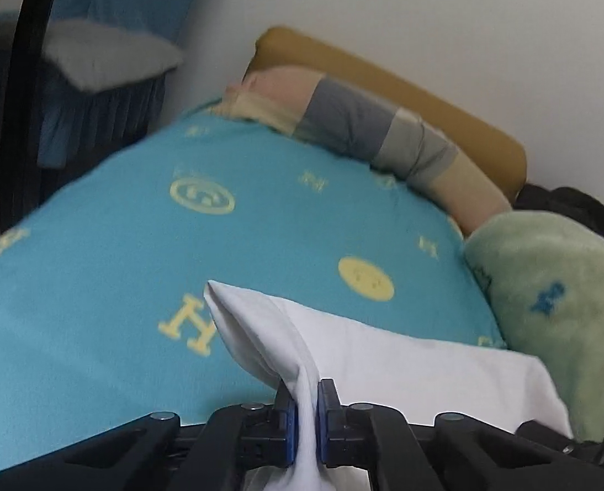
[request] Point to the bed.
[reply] (x=83, y=290)
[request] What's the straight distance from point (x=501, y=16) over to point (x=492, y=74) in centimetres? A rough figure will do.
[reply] 18
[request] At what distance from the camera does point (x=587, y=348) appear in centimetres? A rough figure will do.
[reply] 37
